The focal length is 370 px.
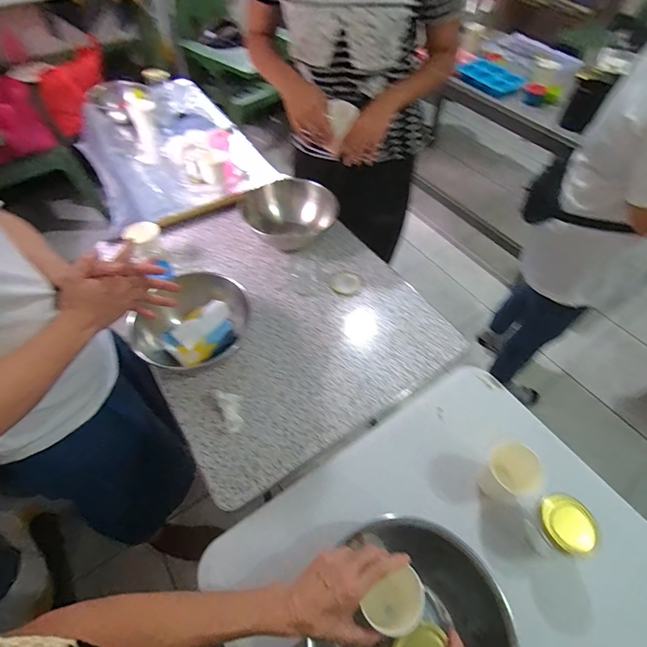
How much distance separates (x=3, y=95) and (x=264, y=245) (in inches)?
51.03

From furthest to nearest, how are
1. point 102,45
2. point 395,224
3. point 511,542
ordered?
1. point 102,45
2. point 395,224
3. point 511,542

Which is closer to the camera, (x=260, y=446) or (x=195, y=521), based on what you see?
(x=260, y=446)

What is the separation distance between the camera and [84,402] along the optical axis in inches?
24.56

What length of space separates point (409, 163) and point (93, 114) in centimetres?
109.2

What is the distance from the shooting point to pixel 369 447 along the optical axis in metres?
0.613

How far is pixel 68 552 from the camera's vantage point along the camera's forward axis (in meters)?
1.007

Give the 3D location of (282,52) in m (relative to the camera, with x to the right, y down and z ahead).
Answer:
(-0.092, -0.615, 0.848)

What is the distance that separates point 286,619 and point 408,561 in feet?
0.503

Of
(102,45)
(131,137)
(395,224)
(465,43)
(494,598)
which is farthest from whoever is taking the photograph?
(102,45)

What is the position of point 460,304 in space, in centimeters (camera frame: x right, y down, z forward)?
(59.7, -8.5, 162.9)

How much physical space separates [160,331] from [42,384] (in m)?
0.288

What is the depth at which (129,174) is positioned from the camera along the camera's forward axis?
1.056 meters

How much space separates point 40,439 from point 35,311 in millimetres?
208

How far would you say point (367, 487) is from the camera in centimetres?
58.3

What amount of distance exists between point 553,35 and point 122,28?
2248 millimetres

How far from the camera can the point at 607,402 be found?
1.454 meters

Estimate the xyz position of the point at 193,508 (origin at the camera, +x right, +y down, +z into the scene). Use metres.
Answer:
(-0.404, 0.573, 1.160)

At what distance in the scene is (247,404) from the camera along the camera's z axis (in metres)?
0.714

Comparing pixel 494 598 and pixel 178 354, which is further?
pixel 178 354

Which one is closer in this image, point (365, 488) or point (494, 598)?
point (494, 598)

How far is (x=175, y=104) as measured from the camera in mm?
1320

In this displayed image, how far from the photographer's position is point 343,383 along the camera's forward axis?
2.451 feet
